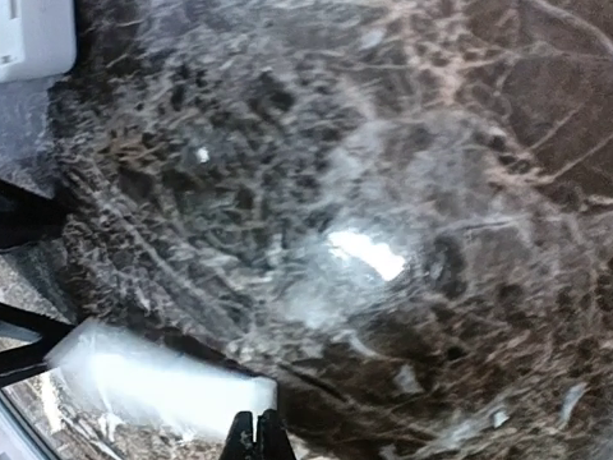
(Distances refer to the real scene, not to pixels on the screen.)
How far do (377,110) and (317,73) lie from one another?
1.1 cm

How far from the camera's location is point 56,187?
0.12 m

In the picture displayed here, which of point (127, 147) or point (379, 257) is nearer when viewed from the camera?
point (379, 257)

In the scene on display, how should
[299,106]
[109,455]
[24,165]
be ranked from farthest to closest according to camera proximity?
[109,455] → [24,165] → [299,106]

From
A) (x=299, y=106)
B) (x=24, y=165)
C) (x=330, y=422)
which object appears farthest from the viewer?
(x=24, y=165)

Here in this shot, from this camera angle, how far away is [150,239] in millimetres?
99

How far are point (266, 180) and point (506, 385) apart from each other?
2.21 inches

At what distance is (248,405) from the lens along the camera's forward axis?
99 millimetres

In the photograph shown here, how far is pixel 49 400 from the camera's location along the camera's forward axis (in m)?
0.20

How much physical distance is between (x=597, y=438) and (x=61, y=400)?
8.61 inches

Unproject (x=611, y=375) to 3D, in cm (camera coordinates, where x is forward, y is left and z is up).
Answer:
(5.8, -5.0, -2.4)

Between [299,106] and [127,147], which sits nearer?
[299,106]

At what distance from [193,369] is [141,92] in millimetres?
71

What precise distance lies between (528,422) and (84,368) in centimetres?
14.9

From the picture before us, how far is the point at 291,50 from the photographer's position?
0.07m

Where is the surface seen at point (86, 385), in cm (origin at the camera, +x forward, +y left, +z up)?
(15.6, 8.8, -6.5)

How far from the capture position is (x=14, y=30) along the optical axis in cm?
7.2

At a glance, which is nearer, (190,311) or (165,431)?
(190,311)

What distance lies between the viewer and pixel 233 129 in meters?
0.08

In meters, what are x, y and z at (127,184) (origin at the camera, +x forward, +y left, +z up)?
(0.097, 0.042, 0.011)

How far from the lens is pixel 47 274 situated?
138mm

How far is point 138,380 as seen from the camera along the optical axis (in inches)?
4.93

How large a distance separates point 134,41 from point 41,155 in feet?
0.19
